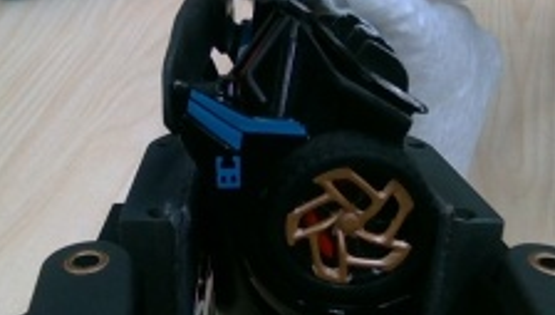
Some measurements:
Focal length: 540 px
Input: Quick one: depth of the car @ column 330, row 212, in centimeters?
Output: Estimated at 8.0 cm.
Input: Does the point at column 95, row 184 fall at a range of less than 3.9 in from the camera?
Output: No
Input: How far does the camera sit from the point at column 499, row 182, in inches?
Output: 9.2 in, roughly.
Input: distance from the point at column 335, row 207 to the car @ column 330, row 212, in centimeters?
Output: Around 0.1 cm, point to point.
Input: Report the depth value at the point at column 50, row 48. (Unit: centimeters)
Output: Its depth is about 29.0 cm.
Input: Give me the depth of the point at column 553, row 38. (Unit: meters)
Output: The camera is 0.289 m from the point at column 553, row 38.
